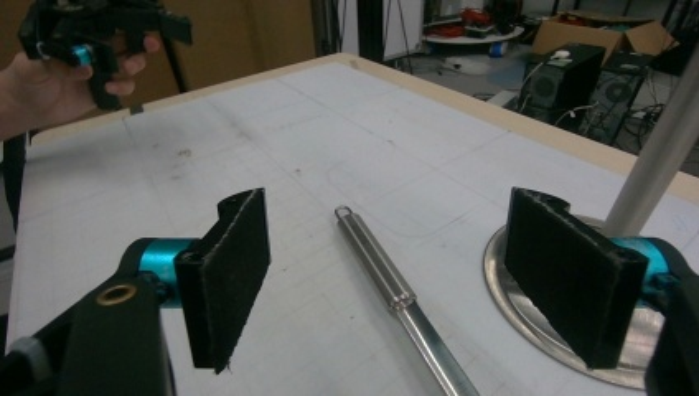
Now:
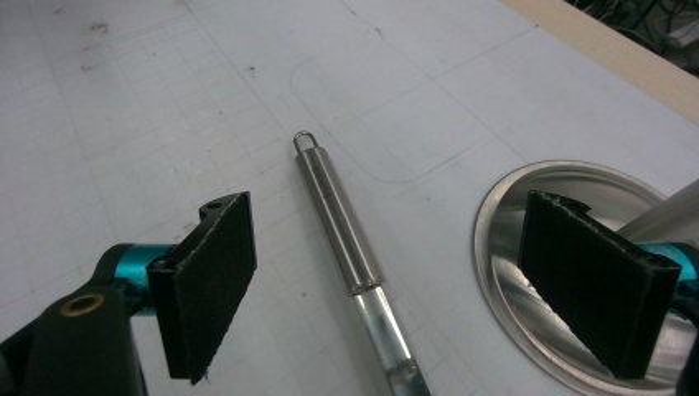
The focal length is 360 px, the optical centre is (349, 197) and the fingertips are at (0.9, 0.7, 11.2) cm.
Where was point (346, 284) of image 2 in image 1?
[385, 301]
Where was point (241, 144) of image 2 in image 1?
[294, 218]
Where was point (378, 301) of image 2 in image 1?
[414, 311]
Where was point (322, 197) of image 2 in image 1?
[359, 244]
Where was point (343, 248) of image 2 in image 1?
[380, 275]
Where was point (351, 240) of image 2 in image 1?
[386, 269]
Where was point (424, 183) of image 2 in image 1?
[439, 236]
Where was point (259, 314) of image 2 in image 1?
[317, 332]
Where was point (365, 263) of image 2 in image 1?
[398, 283]
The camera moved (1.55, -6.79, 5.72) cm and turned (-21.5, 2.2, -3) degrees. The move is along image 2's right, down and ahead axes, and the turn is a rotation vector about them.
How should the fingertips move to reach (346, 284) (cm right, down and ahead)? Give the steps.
In image 1: (385, 301)
Lens distortion: small
With the camera's turn undone = (385, 301) rotated by (21.5, -2.2, 3) degrees = (368, 164)
Disparity in y = 164 - 284 = -120 px
Pixels from centre = 164 - 197 = -33 px
Depth = (focal length * move down - pixels from centre * move ahead) / disparity = (360 * (-6.79) - (-33) * 5.72) / (-120) = (-2444.4 - (-188.76)) / (-120) = -2255.64 / (-120) = 18.8 cm
Right of the camera = (x - centre x) * depth / focal length = (346 - 349) * 18.8 / 360 = -0.2 cm
Down from the camera = (y - centre y) * depth / focal length = (284 - 197) * 18.8 / 360 = 4.5 cm
From the fingertips = (right, down, depth) - fingertips = (-0.2, 4.5, 18.8) - (0.9, 0.7, 11.2) = (-1.1, 3.8, 7.6) cm
Would closing now pinch that exact spot? no
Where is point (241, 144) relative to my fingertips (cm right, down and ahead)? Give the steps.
In image 1: (294, 218)
Lens distortion: small
With the camera's turn undone = (294, 218) rotated by (21.5, -2.2, 3) degrees = (279, 75)
Disparity in y = 75 - 144 = -69 px
Pixels from centre = 75 - 197 = -122 px
Depth = (focal length * move down - pixels from centre * move ahead) / disparity = (360 * (-6.79) - (-122) * 5.72) / (-69) = (-2444.4 - (-697.84)) / (-69) = -1746.56 / (-69) = 25.3 cm
Right of the camera = (x - centre x) * depth / focal length = (241 - 349) * 25.3 / 360 = -7.6 cm
Down from the camera = (y - centre y) * depth / focal length = (144 - 197) * 25.3 / 360 = -3.7 cm
From the fingertips = (right, down, depth) - fingertips = (-7.6, -3.7, 25.3) - (0.9, 0.7, 11.2) = (-8.5, -4.4, 14.1) cm
Would closing now pinch that exact spot? no
